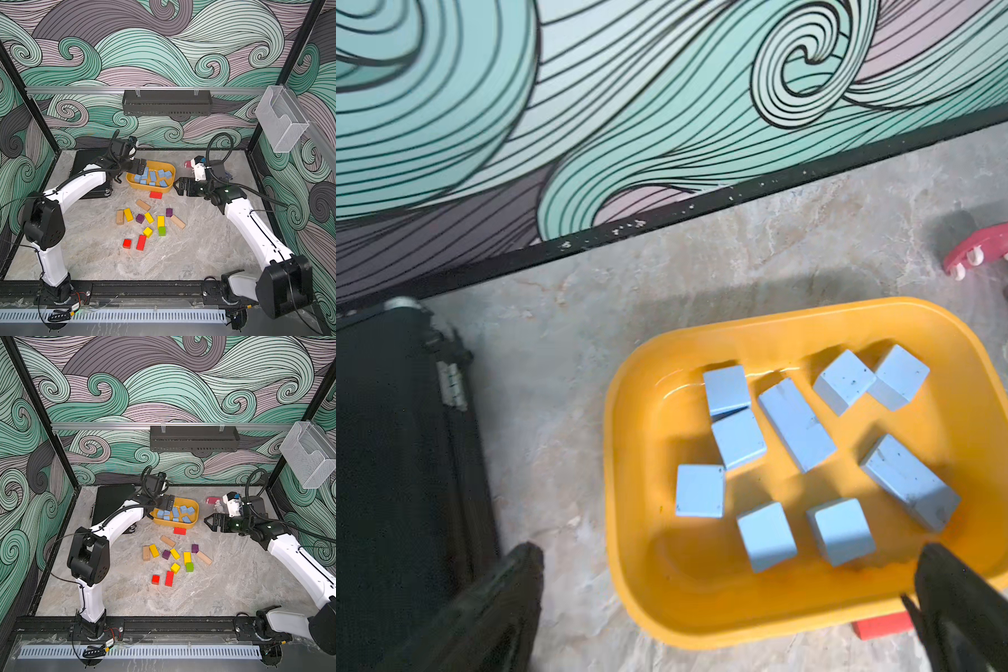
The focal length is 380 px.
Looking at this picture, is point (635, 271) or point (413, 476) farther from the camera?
point (635, 271)

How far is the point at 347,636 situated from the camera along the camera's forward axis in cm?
21.6

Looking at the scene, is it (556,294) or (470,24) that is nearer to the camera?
(470,24)

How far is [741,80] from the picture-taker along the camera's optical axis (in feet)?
1.052

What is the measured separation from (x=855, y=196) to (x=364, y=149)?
15.72 inches

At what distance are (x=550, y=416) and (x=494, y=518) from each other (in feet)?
0.244

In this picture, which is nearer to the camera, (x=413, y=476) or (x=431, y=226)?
(x=413, y=476)

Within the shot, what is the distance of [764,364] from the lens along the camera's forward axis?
0.293 meters

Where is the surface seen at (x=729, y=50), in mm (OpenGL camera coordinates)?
(48, 213, -299)

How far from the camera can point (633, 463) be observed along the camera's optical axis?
0.261 metres

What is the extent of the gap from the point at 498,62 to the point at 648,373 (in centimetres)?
22.1

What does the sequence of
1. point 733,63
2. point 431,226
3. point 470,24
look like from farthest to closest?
point 431,226 → point 733,63 → point 470,24

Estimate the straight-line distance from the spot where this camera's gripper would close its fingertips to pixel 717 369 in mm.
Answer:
185

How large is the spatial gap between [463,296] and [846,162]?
1.320 ft

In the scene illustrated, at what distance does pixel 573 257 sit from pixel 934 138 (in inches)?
16.02

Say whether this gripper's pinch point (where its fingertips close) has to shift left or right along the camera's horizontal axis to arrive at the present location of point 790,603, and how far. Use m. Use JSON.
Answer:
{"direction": "right", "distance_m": 0.052}

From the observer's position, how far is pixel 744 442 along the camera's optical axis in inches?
9.88

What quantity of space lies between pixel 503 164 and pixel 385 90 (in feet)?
0.255

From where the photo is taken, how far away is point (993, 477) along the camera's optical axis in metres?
0.209

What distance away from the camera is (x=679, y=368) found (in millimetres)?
283

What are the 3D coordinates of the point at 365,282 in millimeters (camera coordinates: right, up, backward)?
(-279, 47, -397)

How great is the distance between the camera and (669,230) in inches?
14.46

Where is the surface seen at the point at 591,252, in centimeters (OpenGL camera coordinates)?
(-7.2, 7.3, -37.1)

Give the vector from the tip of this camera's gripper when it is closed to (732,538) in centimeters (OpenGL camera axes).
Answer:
(2.9, -8.0, -16.3)

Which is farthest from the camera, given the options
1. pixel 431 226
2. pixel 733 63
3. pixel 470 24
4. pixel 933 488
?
pixel 431 226

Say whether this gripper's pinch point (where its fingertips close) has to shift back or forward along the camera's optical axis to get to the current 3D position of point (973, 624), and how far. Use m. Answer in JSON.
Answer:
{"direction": "back", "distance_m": 0.029}

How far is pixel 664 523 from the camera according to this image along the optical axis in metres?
0.268
